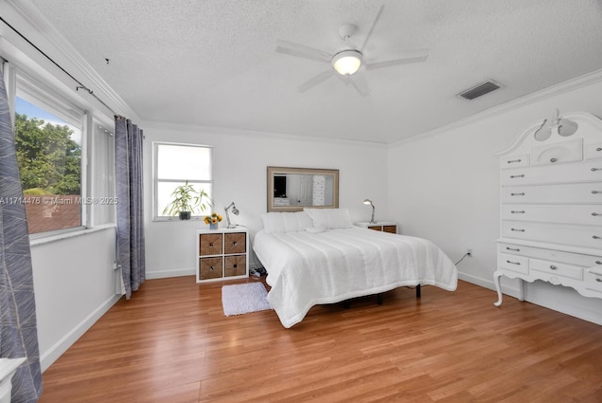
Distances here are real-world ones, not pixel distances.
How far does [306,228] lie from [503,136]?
9.63ft

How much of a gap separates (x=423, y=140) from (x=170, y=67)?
3998 millimetres

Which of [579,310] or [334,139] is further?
[334,139]

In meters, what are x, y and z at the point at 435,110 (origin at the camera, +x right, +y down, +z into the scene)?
(1.81, -1.22, 3.26)

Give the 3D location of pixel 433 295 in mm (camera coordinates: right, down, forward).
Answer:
(1648, 1162, 3022)

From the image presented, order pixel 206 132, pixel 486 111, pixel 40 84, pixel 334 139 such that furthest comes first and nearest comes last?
pixel 334 139 → pixel 206 132 → pixel 486 111 → pixel 40 84

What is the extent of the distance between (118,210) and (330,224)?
9.75 ft

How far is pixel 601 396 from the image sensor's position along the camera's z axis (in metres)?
1.48

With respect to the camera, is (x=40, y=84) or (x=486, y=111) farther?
(x=486, y=111)

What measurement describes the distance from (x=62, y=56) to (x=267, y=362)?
2775mm

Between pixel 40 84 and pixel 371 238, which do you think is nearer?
pixel 40 84

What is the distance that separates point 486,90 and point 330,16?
82.3 inches

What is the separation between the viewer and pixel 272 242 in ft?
10.3

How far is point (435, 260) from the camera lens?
2.87 metres

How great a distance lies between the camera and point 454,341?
203 centimetres

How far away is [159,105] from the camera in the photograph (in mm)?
3084

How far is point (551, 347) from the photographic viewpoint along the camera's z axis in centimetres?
195

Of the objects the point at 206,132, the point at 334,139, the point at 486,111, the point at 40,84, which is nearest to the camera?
the point at 40,84

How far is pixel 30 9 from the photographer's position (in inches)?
58.7

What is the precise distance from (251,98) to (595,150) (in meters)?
3.31

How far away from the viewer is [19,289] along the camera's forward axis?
1.28 meters

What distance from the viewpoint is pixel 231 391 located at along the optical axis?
1511 millimetres

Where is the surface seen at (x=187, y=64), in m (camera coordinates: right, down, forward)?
(-1.00, -1.21, 2.16)
